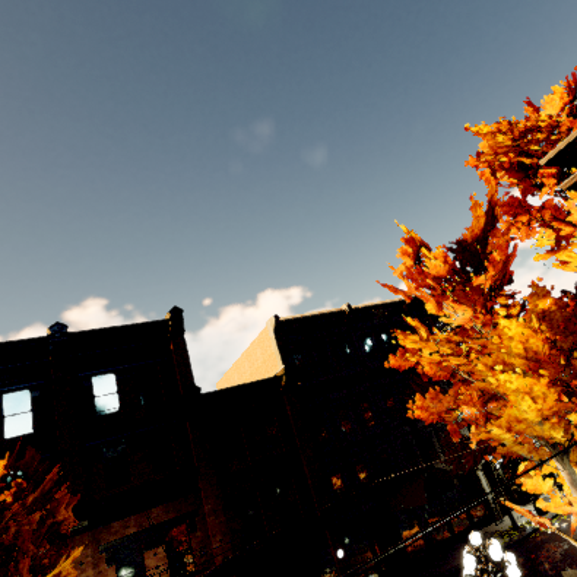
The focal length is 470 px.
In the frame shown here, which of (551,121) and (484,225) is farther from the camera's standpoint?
(551,121)

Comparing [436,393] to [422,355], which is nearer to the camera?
[436,393]

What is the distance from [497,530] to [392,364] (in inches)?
750

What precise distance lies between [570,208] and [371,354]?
1655 centimetres

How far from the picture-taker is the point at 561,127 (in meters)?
16.1

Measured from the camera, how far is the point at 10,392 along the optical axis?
21.5m

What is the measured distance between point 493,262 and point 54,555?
17.3m

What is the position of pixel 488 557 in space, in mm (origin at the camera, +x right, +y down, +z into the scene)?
(9361, 12222, 21600)

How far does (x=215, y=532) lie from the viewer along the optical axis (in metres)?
21.4

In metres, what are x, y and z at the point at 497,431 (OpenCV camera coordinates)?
(4.25, 2.84, 9.19)

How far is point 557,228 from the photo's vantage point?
16776mm

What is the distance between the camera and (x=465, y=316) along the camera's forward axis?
32.8 feet

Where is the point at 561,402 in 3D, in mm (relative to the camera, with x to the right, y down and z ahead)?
(5716, 2342, 9246)

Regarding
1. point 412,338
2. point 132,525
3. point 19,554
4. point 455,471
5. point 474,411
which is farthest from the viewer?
point 455,471

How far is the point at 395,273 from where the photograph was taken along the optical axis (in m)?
11.3

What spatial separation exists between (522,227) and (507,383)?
892cm

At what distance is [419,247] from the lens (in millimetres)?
11264

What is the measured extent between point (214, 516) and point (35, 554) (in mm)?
7179

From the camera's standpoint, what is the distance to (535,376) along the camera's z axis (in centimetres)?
835

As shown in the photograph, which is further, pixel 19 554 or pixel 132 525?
pixel 132 525

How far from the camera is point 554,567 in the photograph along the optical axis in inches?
673

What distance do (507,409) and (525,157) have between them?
13.6 metres

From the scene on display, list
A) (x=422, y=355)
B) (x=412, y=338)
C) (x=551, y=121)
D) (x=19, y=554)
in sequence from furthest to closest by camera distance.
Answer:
(x=19, y=554) → (x=551, y=121) → (x=412, y=338) → (x=422, y=355)
